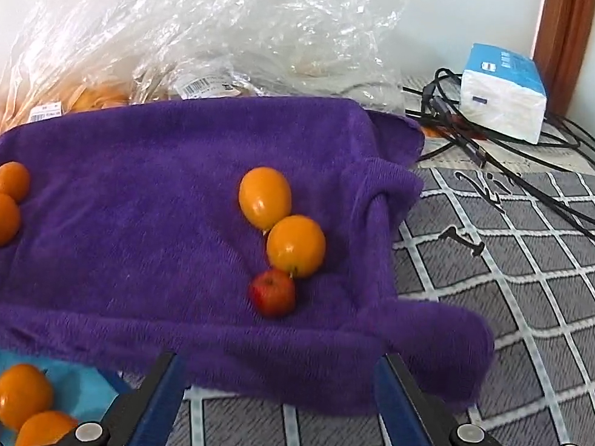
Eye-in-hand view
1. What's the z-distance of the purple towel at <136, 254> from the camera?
about 21.6 cm
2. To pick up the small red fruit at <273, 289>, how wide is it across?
about 2.2 cm
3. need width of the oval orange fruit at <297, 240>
about 3.1 cm
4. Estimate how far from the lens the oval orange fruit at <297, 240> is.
about 18.6 cm
